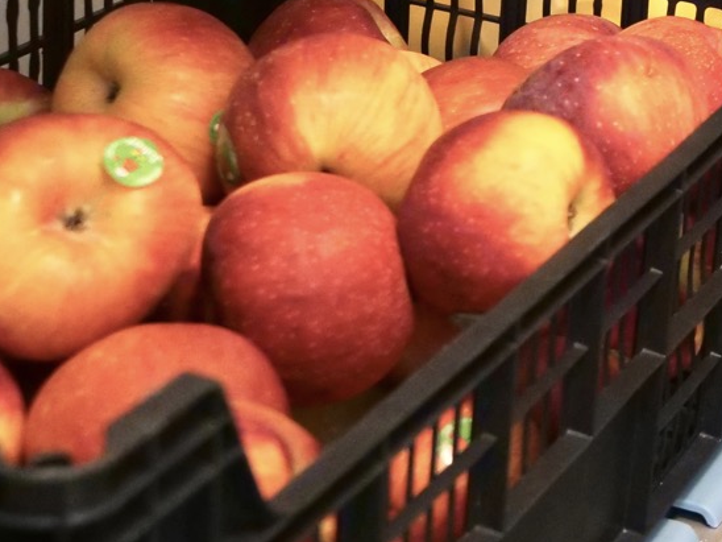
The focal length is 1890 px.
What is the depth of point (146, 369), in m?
0.540
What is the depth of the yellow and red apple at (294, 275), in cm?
60.8
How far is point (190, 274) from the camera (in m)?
0.624
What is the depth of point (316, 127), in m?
0.699
